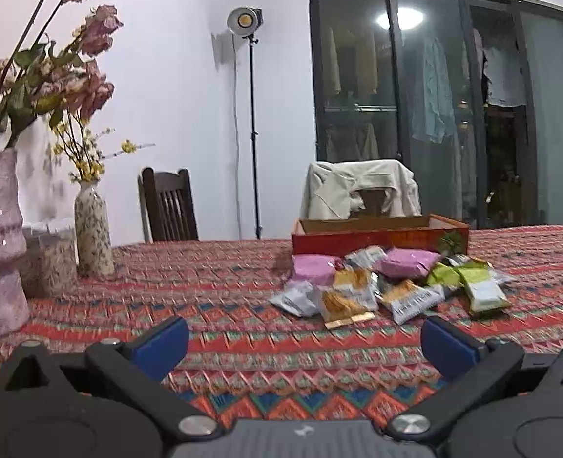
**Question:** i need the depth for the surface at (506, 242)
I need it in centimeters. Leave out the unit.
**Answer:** 75.0

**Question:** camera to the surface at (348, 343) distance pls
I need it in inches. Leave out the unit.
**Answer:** 13.6

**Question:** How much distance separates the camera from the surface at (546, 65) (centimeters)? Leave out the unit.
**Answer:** 202.5

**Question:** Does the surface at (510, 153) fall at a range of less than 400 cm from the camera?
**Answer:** Yes.

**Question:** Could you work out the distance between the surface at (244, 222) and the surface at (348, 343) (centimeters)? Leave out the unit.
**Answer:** 180.4

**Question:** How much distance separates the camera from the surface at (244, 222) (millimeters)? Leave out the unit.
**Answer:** 2122

